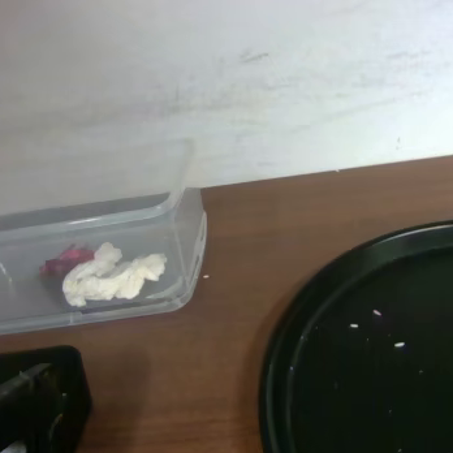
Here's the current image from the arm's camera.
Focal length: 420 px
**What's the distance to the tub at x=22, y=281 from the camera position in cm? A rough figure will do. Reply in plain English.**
The camera depth at the tub at x=22, y=281 is 39 cm.

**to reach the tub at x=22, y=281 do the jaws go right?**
no

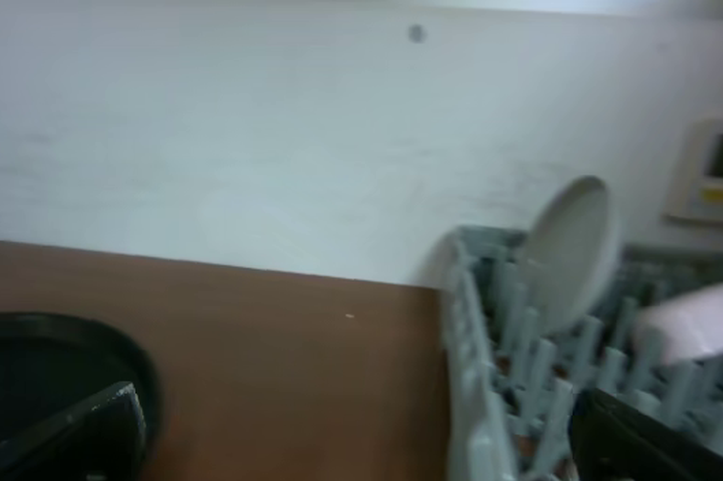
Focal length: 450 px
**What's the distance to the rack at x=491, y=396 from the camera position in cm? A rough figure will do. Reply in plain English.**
The camera depth at the rack at x=491, y=396 is 27 cm.

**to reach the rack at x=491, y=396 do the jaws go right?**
yes

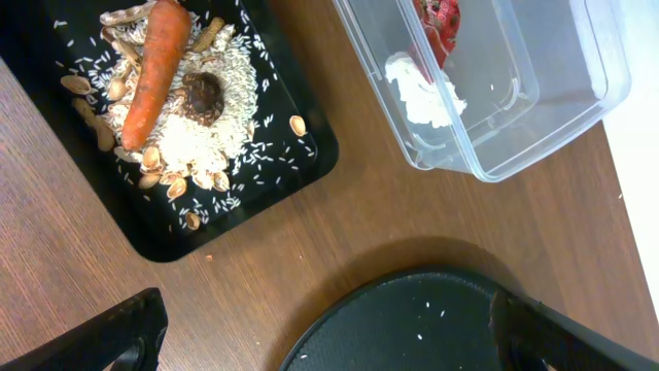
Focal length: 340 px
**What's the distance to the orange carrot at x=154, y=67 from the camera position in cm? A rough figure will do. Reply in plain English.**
The camera depth at the orange carrot at x=154, y=67 is 26 cm.

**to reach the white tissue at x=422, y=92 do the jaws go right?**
yes

